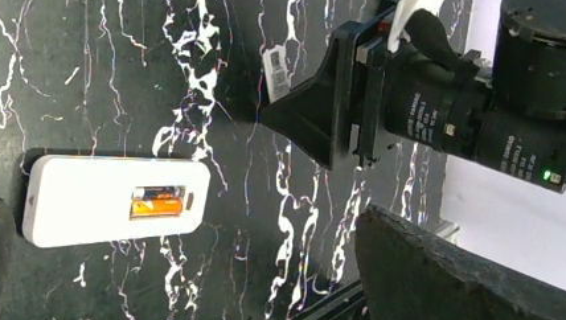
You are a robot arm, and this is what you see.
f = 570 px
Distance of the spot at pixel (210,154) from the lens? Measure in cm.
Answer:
40.9 cm
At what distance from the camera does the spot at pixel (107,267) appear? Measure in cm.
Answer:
35.1 cm
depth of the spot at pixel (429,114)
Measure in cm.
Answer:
35.1 cm
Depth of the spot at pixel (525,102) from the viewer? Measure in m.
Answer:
0.307 m
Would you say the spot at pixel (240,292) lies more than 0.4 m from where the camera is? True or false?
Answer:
true
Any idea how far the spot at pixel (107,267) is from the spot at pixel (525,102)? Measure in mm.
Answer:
254 mm
